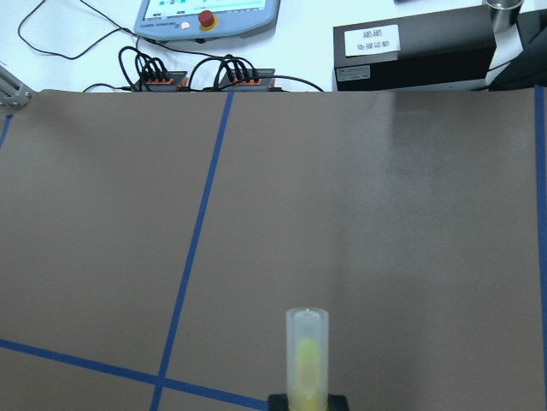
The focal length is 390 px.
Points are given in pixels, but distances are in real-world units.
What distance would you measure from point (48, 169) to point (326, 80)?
477 mm

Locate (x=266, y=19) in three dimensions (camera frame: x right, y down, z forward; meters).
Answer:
(-0.014, -0.335, 0.715)

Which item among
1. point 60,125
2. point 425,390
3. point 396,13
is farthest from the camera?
point 396,13

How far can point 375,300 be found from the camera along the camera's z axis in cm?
43.7

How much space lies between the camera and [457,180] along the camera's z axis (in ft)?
1.514

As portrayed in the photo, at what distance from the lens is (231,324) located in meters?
0.466

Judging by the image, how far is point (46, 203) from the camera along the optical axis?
1.958 ft

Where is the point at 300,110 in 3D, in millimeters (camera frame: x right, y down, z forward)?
(37, -130, 545)

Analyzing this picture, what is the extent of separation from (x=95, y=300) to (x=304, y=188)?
31.2 centimetres

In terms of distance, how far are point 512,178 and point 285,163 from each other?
0.268 meters

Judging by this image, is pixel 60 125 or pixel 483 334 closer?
pixel 483 334

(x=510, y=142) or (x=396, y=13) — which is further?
(x=396, y=13)

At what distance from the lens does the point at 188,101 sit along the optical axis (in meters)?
0.599

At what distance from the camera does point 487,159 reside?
461 millimetres

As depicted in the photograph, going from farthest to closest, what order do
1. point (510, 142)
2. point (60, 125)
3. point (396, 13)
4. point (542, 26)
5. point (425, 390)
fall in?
point (396, 13)
point (60, 125)
point (542, 26)
point (510, 142)
point (425, 390)

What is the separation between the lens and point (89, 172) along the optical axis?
59.8 centimetres

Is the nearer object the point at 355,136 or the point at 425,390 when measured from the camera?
the point at 425,390

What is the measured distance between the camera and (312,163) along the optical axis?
513 millimetres

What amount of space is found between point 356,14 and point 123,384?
0.692m

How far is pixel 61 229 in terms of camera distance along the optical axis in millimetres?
573

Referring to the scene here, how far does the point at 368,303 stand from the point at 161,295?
10.04 inches

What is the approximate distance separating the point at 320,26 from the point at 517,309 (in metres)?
0.562

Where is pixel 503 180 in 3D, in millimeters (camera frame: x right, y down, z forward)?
(262, -27, 449)
